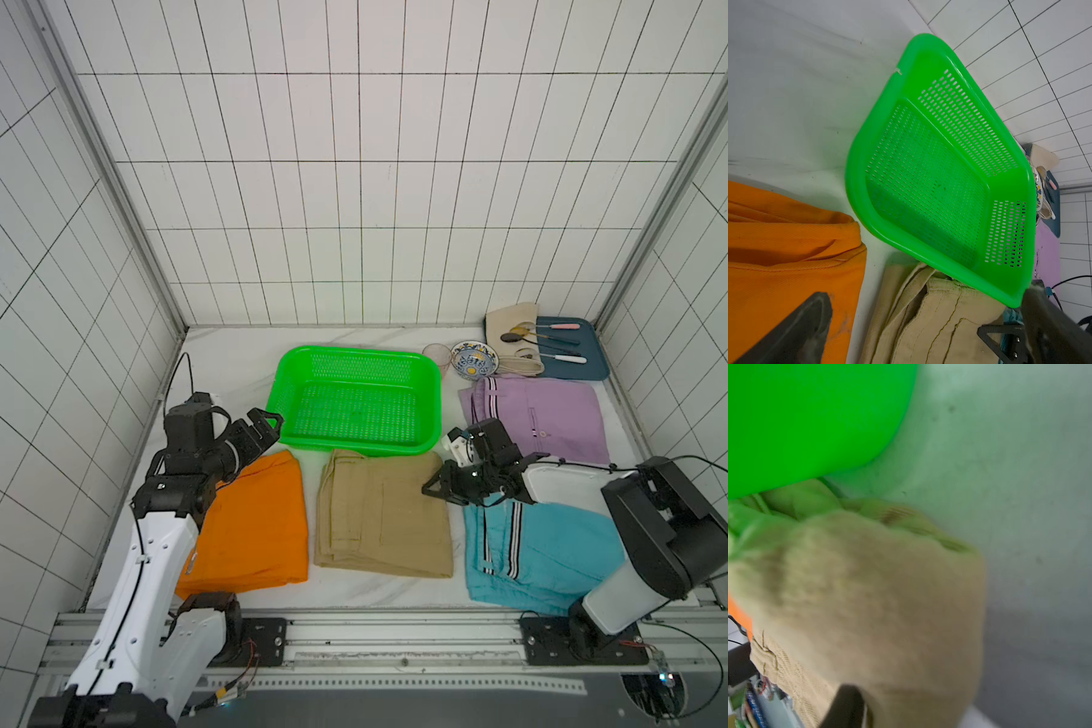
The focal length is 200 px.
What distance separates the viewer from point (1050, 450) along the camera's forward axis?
55mm

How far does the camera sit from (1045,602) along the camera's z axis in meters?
0.065

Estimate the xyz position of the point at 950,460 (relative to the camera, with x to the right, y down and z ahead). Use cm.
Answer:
(1.3, -2.7, 7.1)

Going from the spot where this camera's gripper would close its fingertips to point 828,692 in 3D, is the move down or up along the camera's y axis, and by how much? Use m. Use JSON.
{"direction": "down", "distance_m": 0.051}

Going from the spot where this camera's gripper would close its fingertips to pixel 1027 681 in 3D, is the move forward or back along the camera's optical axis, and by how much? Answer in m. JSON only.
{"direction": "back", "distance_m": 0.021}

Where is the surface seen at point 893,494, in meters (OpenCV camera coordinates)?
(-0.008, -0.022, 0.092)

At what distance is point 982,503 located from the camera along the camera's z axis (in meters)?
0.069

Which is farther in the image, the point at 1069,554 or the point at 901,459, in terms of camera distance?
the point at 901,459

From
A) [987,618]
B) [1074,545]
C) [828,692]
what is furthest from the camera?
[828,692]

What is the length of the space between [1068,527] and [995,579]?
24mm

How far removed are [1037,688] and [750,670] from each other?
0.462 metres

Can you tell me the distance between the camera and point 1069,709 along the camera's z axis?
68mm

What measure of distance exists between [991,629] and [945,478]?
0.053m

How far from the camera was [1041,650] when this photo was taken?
0.226ft

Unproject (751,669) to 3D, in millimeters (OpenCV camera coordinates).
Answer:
(-292, 212, 344)

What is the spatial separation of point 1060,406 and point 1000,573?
44mm

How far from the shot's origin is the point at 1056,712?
7.0cm

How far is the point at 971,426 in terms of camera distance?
0.213ft

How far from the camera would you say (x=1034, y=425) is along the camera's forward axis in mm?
56

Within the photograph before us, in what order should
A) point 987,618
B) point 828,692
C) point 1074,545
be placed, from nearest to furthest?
point 1074,545, point 987,618, point 828,692

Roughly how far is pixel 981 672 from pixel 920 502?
0.068 m

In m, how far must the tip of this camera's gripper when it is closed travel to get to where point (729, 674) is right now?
0.401

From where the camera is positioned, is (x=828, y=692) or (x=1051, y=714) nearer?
(x=1051, y=714)

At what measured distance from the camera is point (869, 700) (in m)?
0.065

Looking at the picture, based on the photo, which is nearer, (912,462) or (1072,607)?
(1072,607)

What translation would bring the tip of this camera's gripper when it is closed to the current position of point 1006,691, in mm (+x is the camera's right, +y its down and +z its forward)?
(45, -1, -15)
